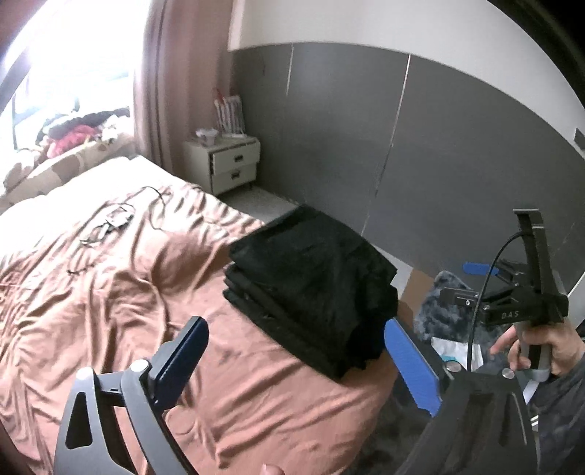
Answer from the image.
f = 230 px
Comparing the point at 155,126 and the point at 233,136, the smaller distance from the camera belongs to the point at 155,126.
Comparing the point at 176,302 and the point at 393,119, the smaller distance from the camera belongs to the point at 176,302.
From where the picture was taken, the point at 250,150 is about 1.34 m away.
The actual distance between the point at 155,126 and the point at 233,136 is close to 0.54 m.
